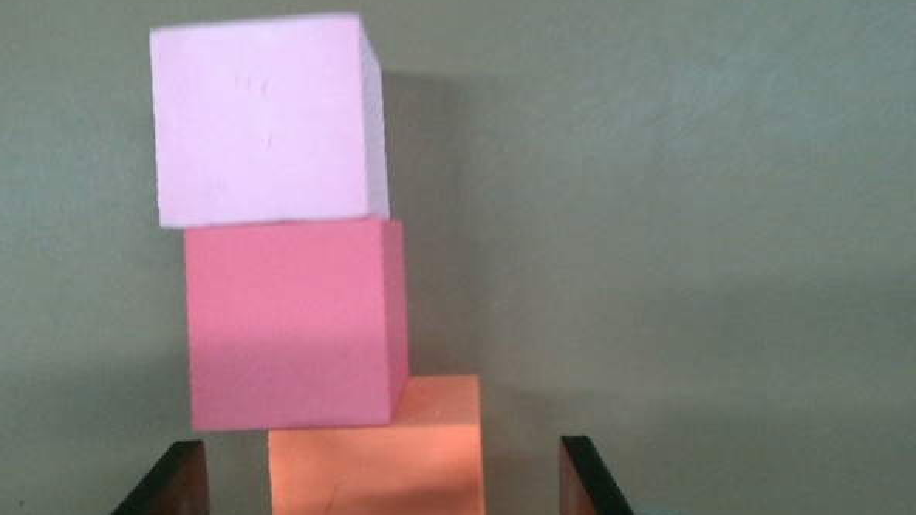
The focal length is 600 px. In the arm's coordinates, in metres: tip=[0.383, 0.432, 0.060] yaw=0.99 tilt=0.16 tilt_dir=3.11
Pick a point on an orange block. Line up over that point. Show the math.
Orange block: pixel (378, 504)
Spot straight below the gripper: (388, 437)
Error right in the image ≈ -0.004 m
Error up in the image ≈ -0.019 m
Image right, in the arm's axes = (cos(yaw), sin(yaw)) = (cos(0.99), sin(0.99)) = (0.549, 0.836)
Image up, in the arm's axes = (-sin(yaw), cos(yaw)) = (-0.836, 0.549)
Move = error right · image right + error up · image up = -0.004 · (0.549, 0.836) + (-0.019) · (-0.836, 0.549) = (0.014, -0.014) m
Goal = tip + move = (0.383, 0.432) + (0.014, -0.014) = (0.397, 0.418) m
Distance to move = √(0.014² + (-0.014)²) = 0.01980 m
Lined up already (within 0.02 m)? 0.01980 < 0.02, so yes
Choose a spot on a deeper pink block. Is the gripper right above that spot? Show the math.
Deeper pink block: pixel (294, 303)
Spot straight below the gripper: (388, 437)
Error right in the image ≈ -0.027 m
Error up in the image ≈ 0.038 m
Image right, in the arm's axes = (cos(yaw), sin(yaw)) = (cos(0.99), sin(0.99)) = (0.549, 0.836)
Image up, in the arm's axes = (-sin(yaw), cos(yaw)) = (-0.836, 0.549)
Move = error right · image right + error up · image up = -0.027 · (0.549, 0.836) + 0.038 · (-0.836, 0.549) = (-0.047, -0.002) m
Goal = tip + move = (0.383, 0.432) + (-0.047, -0.002) = (0.336, 0.430) m
Distance to move = √((-0.047)² + (-0.002)²) = 0.047 m
Lined up (within 0.02 m)? 0.047 ≥ 0.02, so no
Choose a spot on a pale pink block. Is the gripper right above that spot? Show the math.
Pale pink block: pixel (268, 105)
Spot straight below the gripper: (388, 437)
Error right in the image ≈ -0.035 m
Error up in the image ≈ 0.097 m
Image right, in the arm's axes = (cos(yaw), sin(yaw)) = (cos(0.99), sin(0.99)) = (0.549, 0.836)
Image up, in the arm's axes = (-sin(yaw), cos(yaw)) = (-0.836, 0.549)
Move = error right · image right + error up · image up = -0.035 · (0.549, 0.836) + 0.097 · (-0.836, 0.549) = (-0.100, 0.024) m
Goal = tip + move = (0.383, 0.432) + (-0.100, 0.024) = (0.283, 0.456) m
Distance to move = √((-0.100)² + 0.024²) = 0.103 m
Lined up (within 0.02 m)? 0.103 ≥ 0.02, so no
